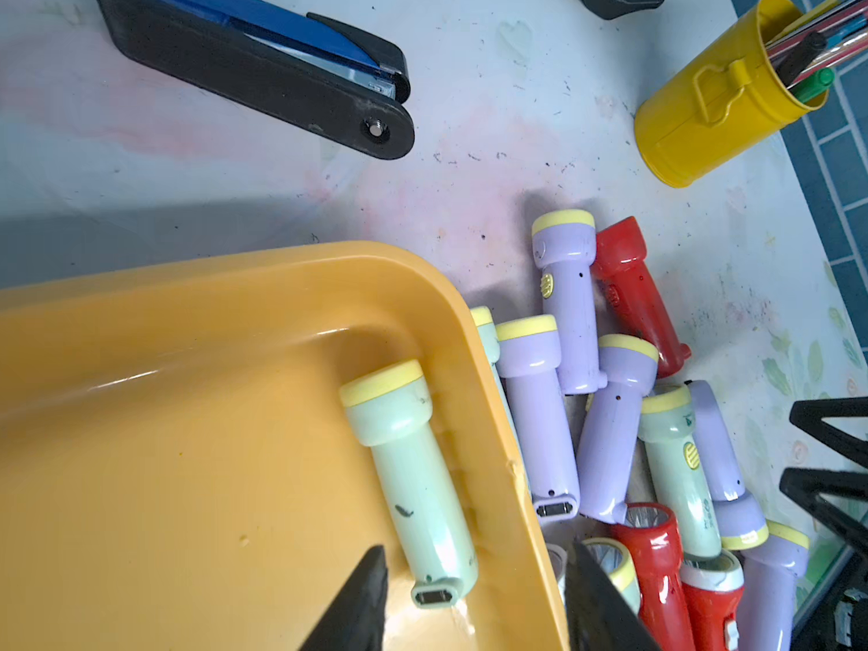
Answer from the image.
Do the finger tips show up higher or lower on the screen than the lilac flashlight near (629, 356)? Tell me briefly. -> In the image, the finger tips appear lower than the lilac flashlight near (629, 356).
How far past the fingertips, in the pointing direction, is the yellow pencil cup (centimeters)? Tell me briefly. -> That'd be 28.7 centimetres.
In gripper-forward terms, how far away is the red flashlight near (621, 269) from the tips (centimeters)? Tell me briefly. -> About 22.4 centimetres along the axis.
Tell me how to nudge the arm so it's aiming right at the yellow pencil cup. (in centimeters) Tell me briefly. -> Slide 19.8 centimetres right and 9.8 centimetres up.
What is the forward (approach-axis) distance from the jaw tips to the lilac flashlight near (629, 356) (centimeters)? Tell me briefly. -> Looks like 17.7 centimetres.
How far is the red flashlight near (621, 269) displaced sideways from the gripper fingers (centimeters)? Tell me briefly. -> Looks like 11.2 centimetres right.
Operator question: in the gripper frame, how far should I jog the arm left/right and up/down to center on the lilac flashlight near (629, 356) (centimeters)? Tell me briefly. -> Go 10.9 centimetres right and 5.4 centimetres down.
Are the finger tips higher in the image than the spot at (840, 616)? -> Yes.
